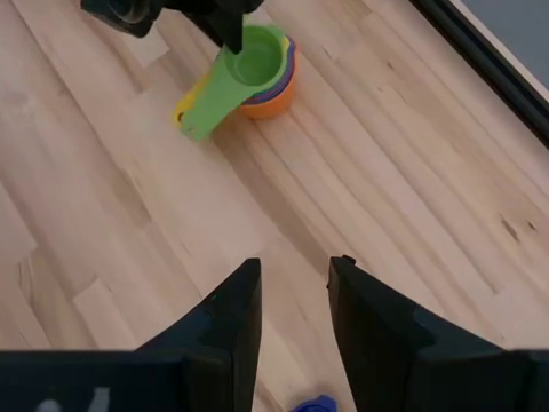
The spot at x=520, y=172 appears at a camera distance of 39.0 cm.
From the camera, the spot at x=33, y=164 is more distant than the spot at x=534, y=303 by 8.5 cm.
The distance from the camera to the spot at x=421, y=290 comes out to 38.5 cm.
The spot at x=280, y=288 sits 40.2 cm from the camera.
